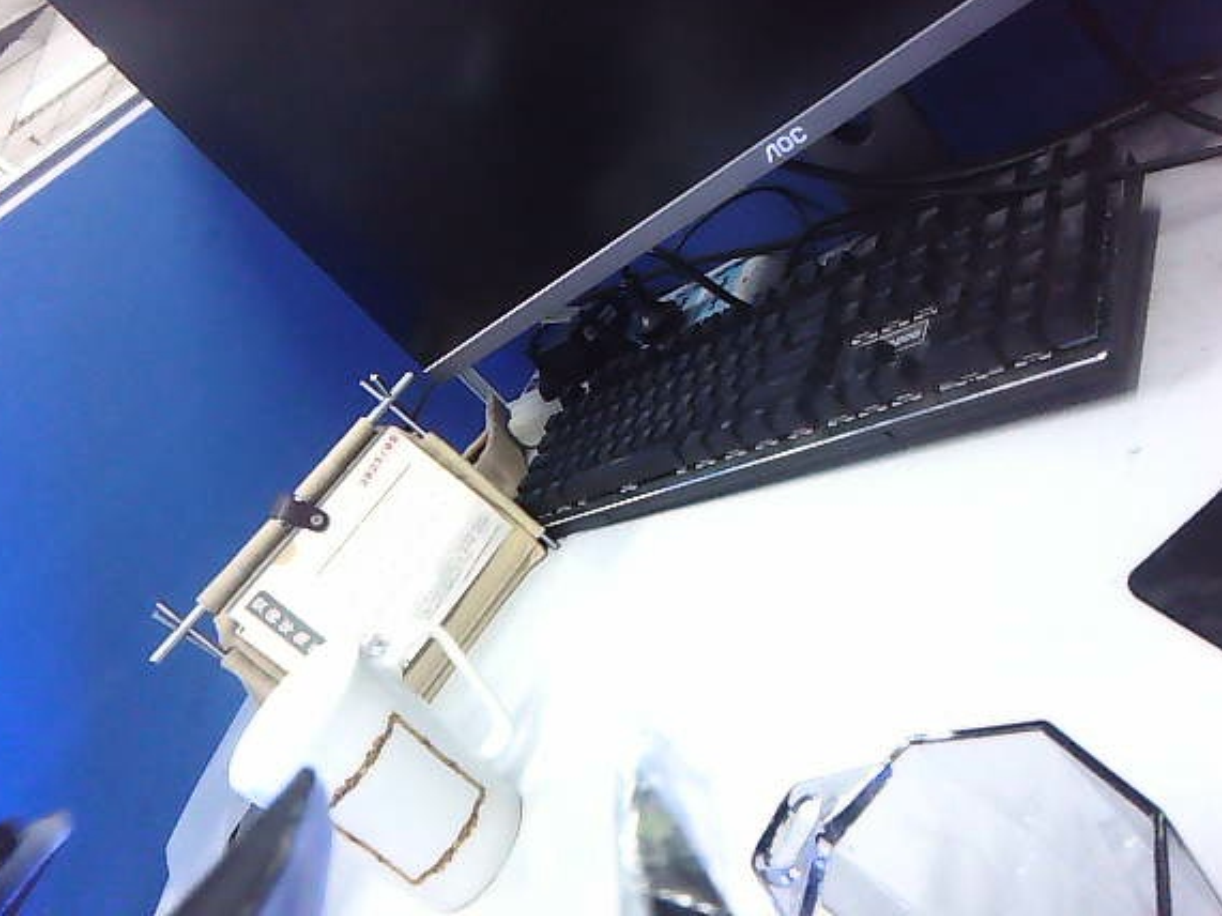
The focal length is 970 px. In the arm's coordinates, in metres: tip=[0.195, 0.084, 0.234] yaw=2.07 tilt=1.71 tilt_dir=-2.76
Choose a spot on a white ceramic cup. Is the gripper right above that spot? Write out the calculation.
White ceramic cup: at (390, 775)
Spot straight below the gripper: below the picture
Gap right in the picture ≈ -0.214 m
Gap up in the picture ≈ 0.267 m
Picture right, in the arm's axes = (cos(yaw), sin(yaw)) = (cos(2.07), sin(2.07)) = (-0.479, 0.878)
Picture up, in the arm's axes = (-sin(yaw), cos(yaw)) = (-0.878, -0.479)
Move = gap right · picture right + gap up · picture up = -0.214 · (-0.479, 0.878) + 0.267 · (-0.878, -0.479) = (-0.132, -0.316) m
Target = tip + move = (0.195, 0.084) + (-0.132, -0.316) = (0.063, -0.232) m
Length of the move = √((-0.132)² + (-0.316)²) = 0.342 m
Lined up (within 0.02 m)? 0.342 ≥ 0.02, so no
